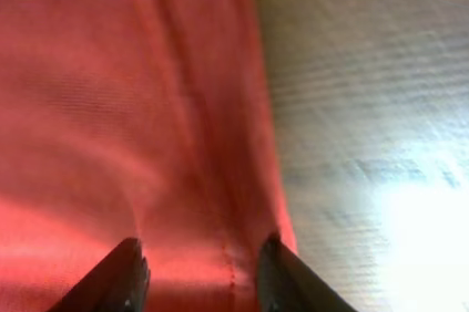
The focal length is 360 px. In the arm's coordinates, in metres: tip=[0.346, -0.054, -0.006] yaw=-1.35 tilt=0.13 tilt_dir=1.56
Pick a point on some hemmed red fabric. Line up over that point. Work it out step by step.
Hemmed red fabric: at (62, 128)
Spot straight below the gripper: (203, 238)
Error right in the picture ≈ -0.038 m
Error up in the picture ≈ 0.032 m
Picture right, in the arm's axes = (cos(yaw), sin(yaw)) = (cos(-1.35), sin(-1.35)) = (0.219, -0.976)
Picture up, in the arm's axes = (-sin(yaw), cos(yaw)) = (0.976, 0.219)
Move = error right * picture right + error up * picture up = -0.038 * (0.219, -0.976) + 0.032 * (0.976, 0.219) = (0.023, 0.044) m
New position = tip + move = (0.346, -0.054) + (0.023, 0.044) = (0.369, -0.010) m
Length of the move = sqrt(0.023^2 + 0.044^2) = 0.050 m
Already lined up (within 0.02 m)? 0.050 >= 0.02, so no
